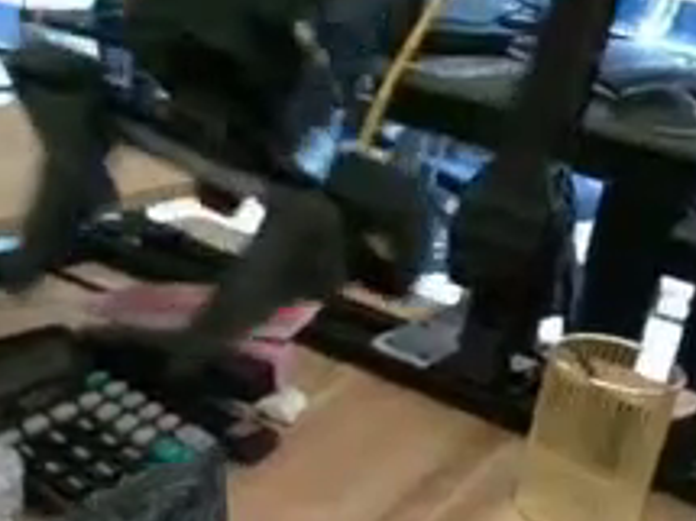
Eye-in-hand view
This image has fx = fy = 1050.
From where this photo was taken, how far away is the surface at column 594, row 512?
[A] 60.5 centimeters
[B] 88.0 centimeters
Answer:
A
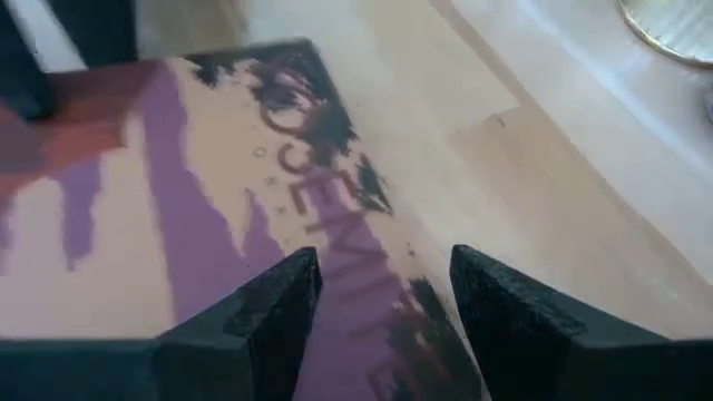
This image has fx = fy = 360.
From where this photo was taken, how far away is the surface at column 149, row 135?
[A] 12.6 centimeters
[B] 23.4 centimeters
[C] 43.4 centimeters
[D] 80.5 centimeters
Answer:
A
